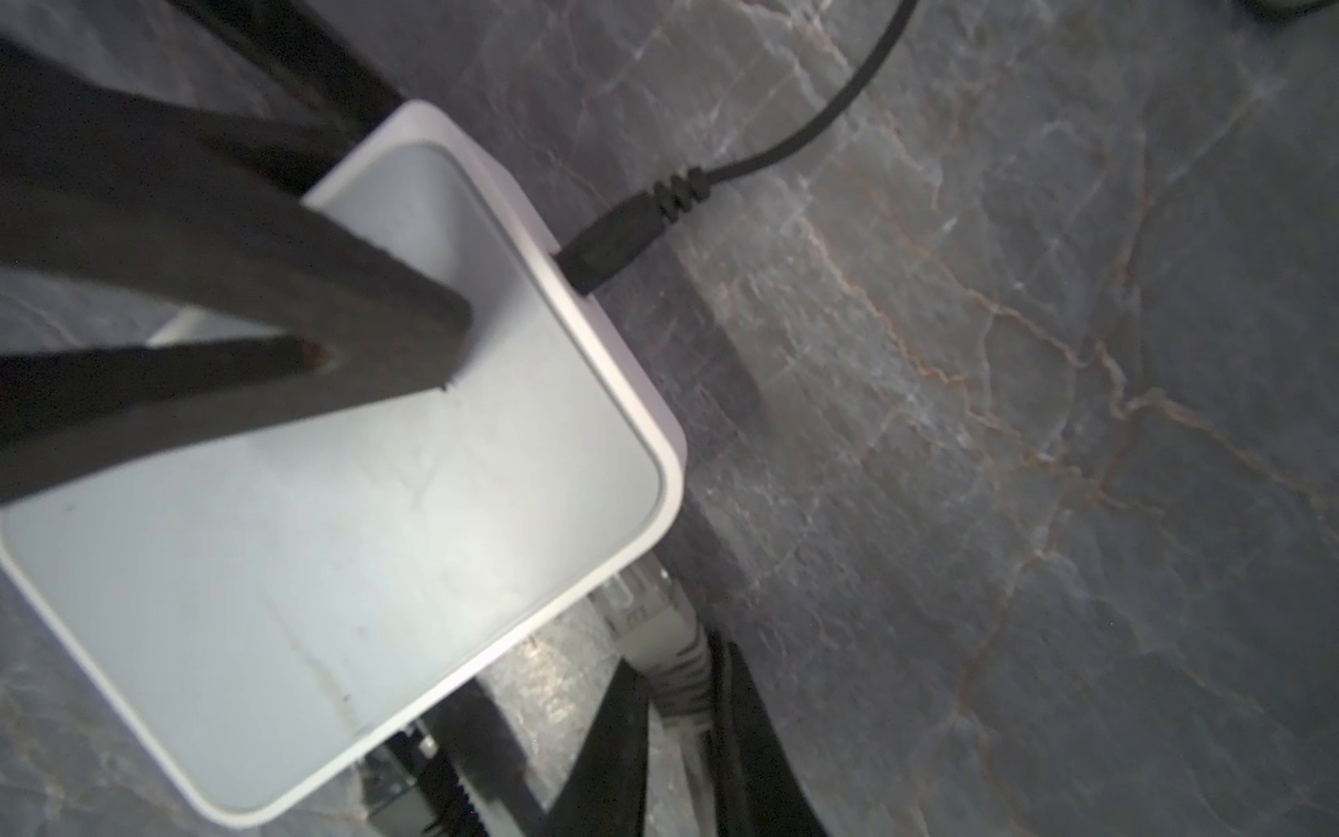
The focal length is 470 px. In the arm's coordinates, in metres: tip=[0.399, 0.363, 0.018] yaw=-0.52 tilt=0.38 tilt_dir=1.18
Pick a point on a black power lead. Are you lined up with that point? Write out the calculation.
Black power lead: at (611, 242)
Where the gripper would land: (671, 670)
Gap right in the image ≈ -0.009 m
Gap up in the image ≈ 0.076 m
Image right, in the arm's axes = (cos(yaw), sin(yaw)) = (cos(-0.52), sin(-0.52)) = (0.868, -0.497)
Image up, in the arm's axes = (-sin(yaw), cos(yaw)) = (0.497, 0.868)
Move = gap right * image right + gap up * image up = -0.009 * (0.868, -0.497) + 0.076 * (0.497, 0.868) = (0.030, 0.070) m
Goal = tip + move = (0.399, 0.363) + (0.030, 0.070) = (0.429, 0.433) m
Distance to move = sqrt(0.030^2 + 0.070^2) = 0.076 m
Lined up (within 0.02 m)? 0.076 >= 0.02, so no
